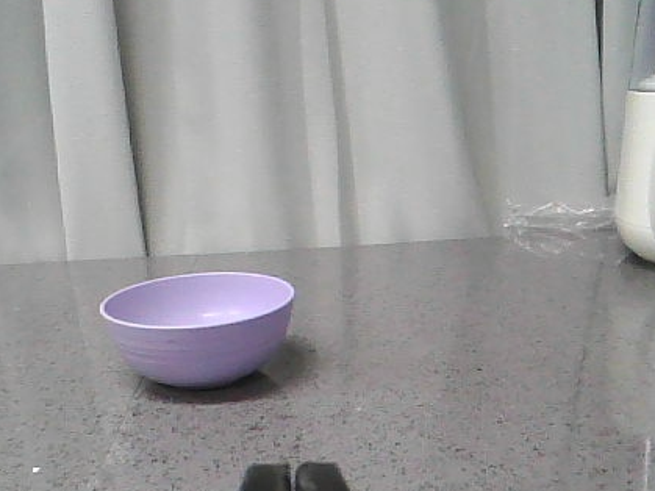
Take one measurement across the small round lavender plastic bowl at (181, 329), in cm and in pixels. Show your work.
True size ≈ 11.4 cm
Edges: (110, 329), (286, 329)
Apparent size = 286 - 110 = 176 px
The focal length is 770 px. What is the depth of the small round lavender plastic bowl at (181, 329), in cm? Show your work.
Distance = focal length × true size / apparent size = 770 × 11.4 / 176 = 49.9 cm
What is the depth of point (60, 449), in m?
0.45
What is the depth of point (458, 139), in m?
0.90
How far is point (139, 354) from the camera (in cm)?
49.3
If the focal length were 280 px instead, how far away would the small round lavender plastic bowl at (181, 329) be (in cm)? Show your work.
Distance = focal length × true size / apparent size = 280 × 11.4 / 176 = 18.1 cm
